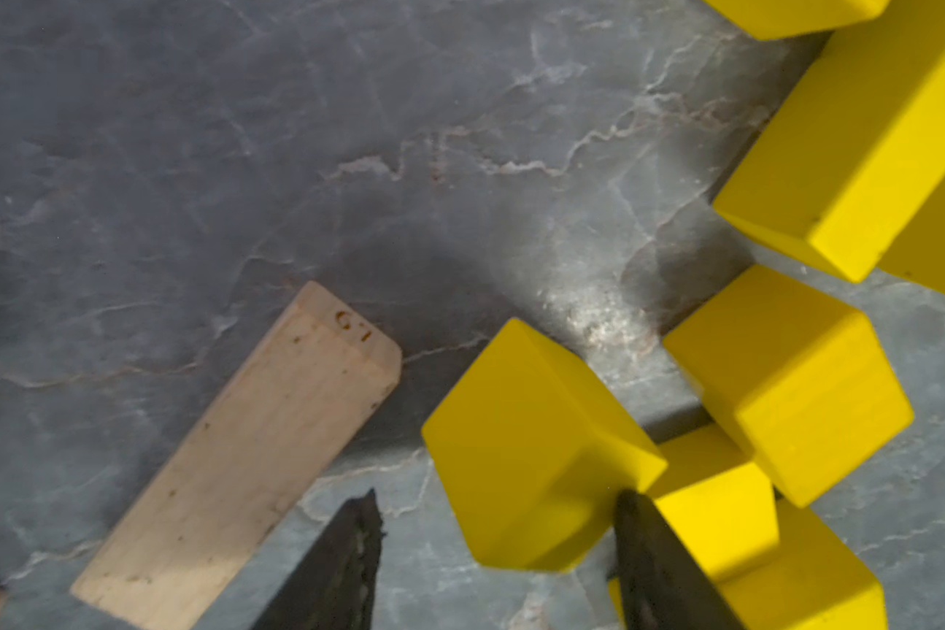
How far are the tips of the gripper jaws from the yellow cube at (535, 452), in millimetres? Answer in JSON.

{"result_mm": 23}

